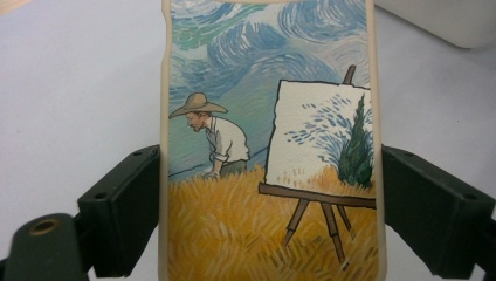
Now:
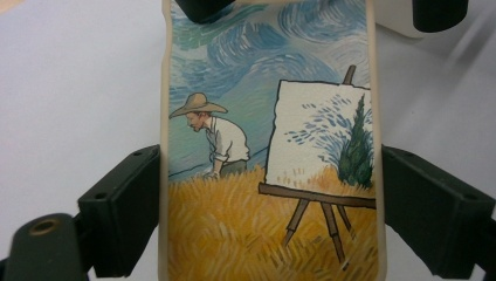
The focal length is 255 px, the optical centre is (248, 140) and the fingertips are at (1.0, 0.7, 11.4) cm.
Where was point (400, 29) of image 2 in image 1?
[451, 39]
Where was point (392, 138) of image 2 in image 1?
[436, 147]
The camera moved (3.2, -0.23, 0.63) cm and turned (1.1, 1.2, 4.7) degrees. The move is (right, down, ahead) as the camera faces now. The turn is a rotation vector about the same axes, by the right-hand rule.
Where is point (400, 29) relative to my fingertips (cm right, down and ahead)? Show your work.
Same point in image 1: (451, 39)
Lens distortion: small
With the camera's turn undone = (451, 39) rotated by (-1.1, -1.2, -4.7) degrees = (432, 31)
Shift in x = 432 - 400 = 32 px
Pixels from centre = 432 - 248 = 184 px
Depth = (focal length × move right - pixels from centre × move ahead) / shift = (255 × 3.2 - 184 × 0.63) / 32 = (816 - 115.92) / 32 = 700.08 / 32 = 21.9 cm
Right of the camera ≈ 13.3 cm
Down from the camera ≈ -9.6 cm
Offset = (right, down, depth) - fingertips = (13.3, -9.6, 21.9) - (1.0, 0.7, 11.4) = (12.3, -10.3, 10.5) cm
Would closing now pinch that exact spot? no
